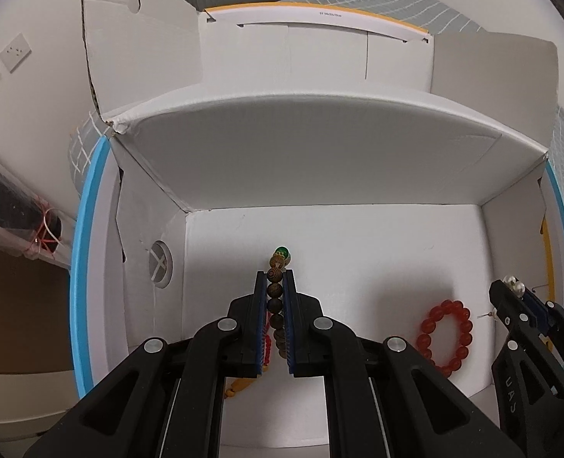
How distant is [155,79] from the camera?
0.427 ft

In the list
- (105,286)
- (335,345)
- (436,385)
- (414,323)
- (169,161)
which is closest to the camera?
(436,385)

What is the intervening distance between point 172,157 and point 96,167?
0.160ft

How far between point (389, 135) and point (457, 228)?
0.161 metres

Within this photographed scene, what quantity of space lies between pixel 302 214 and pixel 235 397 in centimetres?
16.9

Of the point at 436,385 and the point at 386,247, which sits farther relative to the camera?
the point at 386,247

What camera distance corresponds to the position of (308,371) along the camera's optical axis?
0.063 metres

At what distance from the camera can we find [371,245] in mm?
195

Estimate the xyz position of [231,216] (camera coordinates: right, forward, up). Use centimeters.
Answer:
(-4.4, 20.1, 1.1)

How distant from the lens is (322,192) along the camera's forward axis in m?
0.181

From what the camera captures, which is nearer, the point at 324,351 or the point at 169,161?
the point at 324,351

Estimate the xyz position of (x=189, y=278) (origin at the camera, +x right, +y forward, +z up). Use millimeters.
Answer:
(-77, 185, -42)

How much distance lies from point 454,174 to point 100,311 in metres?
0.246

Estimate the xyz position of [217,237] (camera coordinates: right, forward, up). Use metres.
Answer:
(-0.055, 0.196, -0.008)

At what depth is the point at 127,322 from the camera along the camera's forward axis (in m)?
0.100

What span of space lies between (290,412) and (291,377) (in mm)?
35

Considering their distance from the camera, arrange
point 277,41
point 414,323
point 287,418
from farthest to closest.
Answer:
1. point 277,41
2. point 414,323
3. point 287,418

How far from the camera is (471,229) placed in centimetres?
20.1

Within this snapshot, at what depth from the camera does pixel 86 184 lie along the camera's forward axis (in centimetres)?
7.9

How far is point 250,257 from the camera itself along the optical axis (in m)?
0.191

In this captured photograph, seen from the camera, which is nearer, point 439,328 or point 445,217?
point 439,328

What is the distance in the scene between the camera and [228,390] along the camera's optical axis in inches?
6.13
